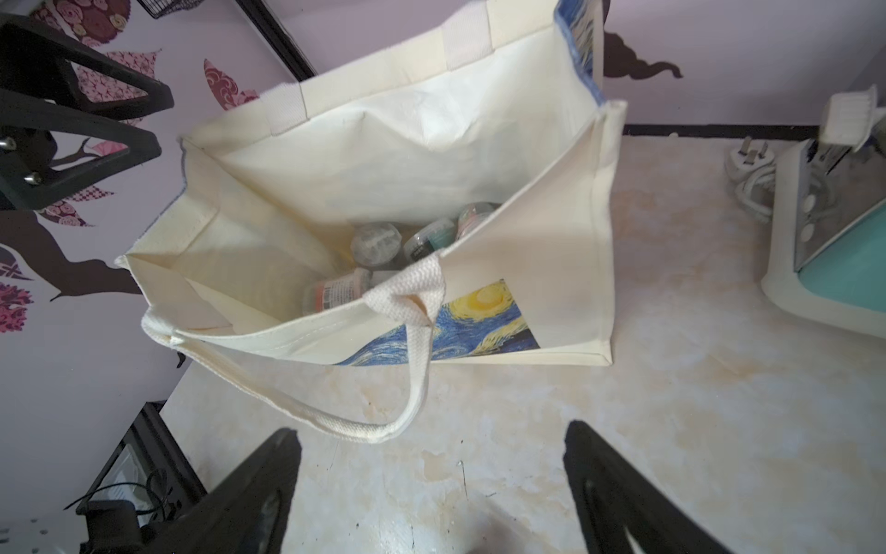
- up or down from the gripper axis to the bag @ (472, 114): Up.
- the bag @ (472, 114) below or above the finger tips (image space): Above.
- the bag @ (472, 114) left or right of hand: Right.
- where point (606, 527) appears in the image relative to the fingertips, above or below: Below.
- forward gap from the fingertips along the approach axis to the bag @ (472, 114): 214 millimeters.
